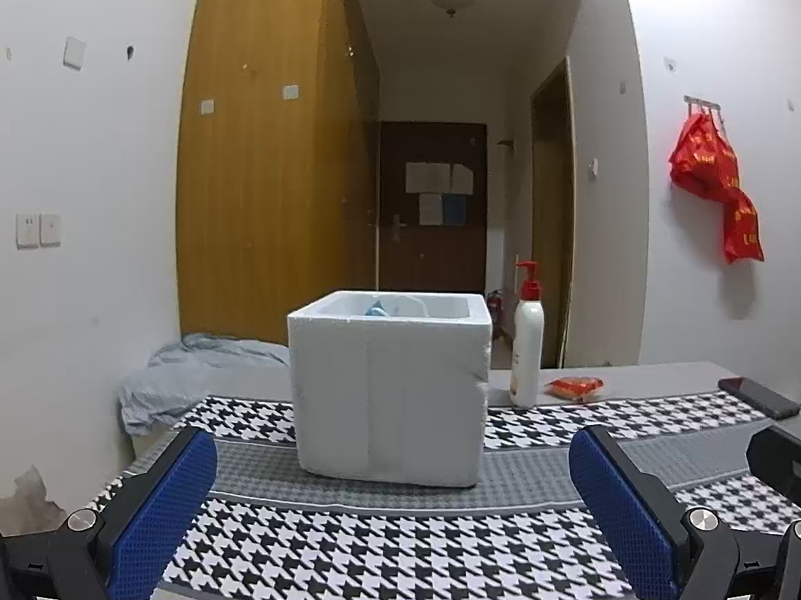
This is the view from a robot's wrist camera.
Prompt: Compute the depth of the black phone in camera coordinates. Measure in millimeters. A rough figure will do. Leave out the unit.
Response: 529

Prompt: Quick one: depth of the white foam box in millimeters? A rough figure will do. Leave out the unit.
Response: 364

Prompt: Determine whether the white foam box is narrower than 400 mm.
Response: yes

